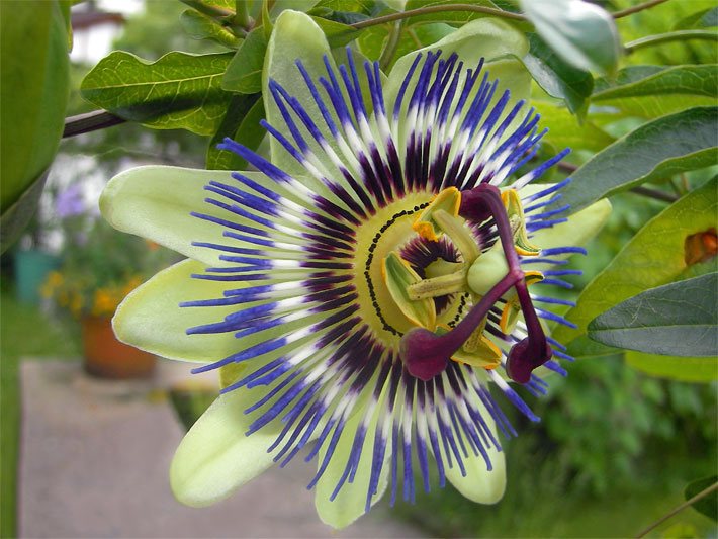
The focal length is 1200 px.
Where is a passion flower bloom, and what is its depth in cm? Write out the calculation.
Location: (360, 274)
Edges: (214, 501), (477, 23)
Span in the image = √((477 - 214)² + (501 - 23)²) = 546 px
Real span ≈ 8.5 cm
Distance from the camera = focal length × real span / span in the image = 1200 × 8.5 / 546 = 18.7 cm
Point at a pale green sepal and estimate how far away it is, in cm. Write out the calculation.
Location: (173, 322)
Edges: (120, 305), (317, 320)
Span in the image = √((317 - 120)² + (320 - 305)²) = 198 px
Real span ≈ 3.0 cm
Distance from the camera = focal length × real span / span in the image = 1200 × 3.0 / 198 = 18.2 cm
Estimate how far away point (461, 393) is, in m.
0.203
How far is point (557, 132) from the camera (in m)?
0.265
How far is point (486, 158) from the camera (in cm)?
19.7
